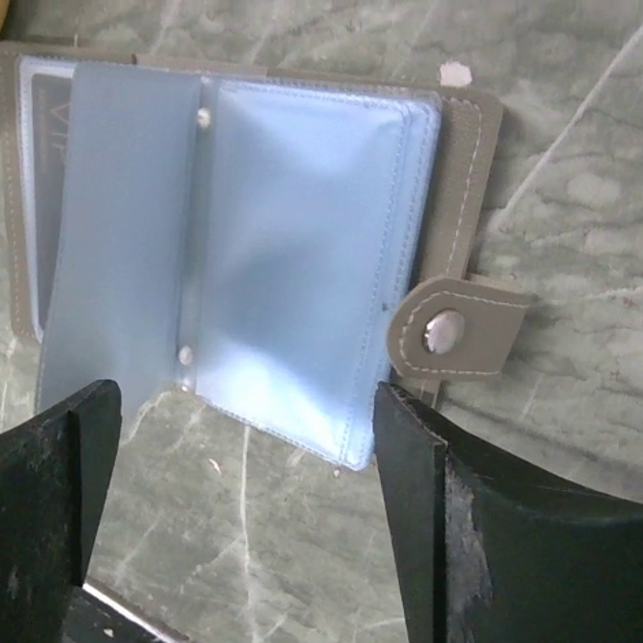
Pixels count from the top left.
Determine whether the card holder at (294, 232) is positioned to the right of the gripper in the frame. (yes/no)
Yes
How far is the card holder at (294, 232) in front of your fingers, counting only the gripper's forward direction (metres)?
Something like 0.039 metres.
